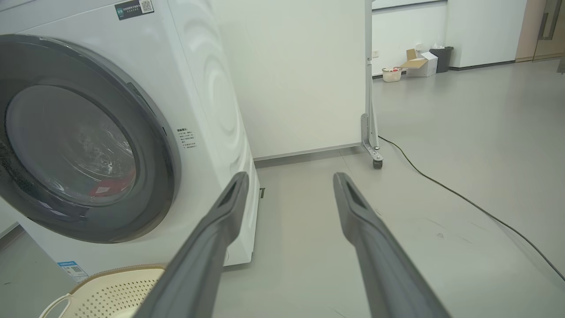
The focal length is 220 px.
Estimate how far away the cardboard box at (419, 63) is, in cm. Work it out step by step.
Real size: about 35.3 cm
Edges: (406, 62), (436, 66)
Size in pixels = sqrt((436 - 406)^2 + (66 - 62)^2) = 30 px
Distance from the camera = focal length * real size / size in pixels = 220 * 35.3 / 30 = 258.9 cm
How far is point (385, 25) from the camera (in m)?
2.369
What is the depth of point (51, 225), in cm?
48.7
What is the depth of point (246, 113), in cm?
97.6
